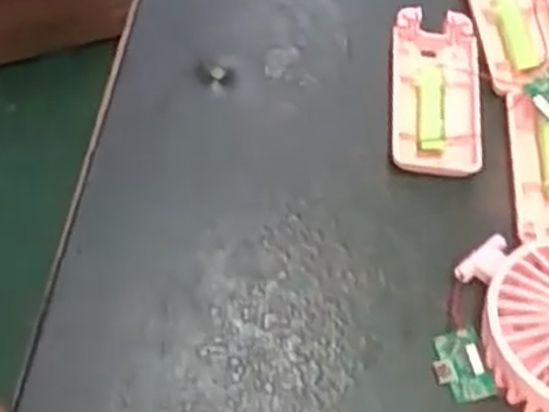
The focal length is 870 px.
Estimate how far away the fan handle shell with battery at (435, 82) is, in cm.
46.2
